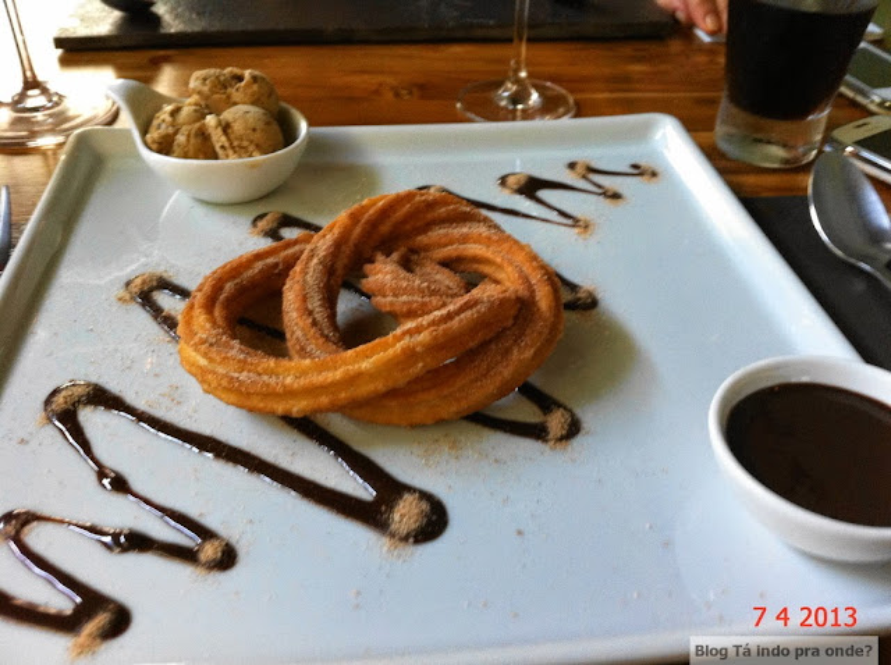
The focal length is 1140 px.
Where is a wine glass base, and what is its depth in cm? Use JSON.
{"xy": [511, 109], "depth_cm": 63.8}
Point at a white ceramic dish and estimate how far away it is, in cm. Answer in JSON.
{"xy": [212, 170], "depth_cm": 52.3}
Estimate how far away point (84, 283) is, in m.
0.495
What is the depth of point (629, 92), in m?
0.664
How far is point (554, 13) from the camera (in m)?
0.733
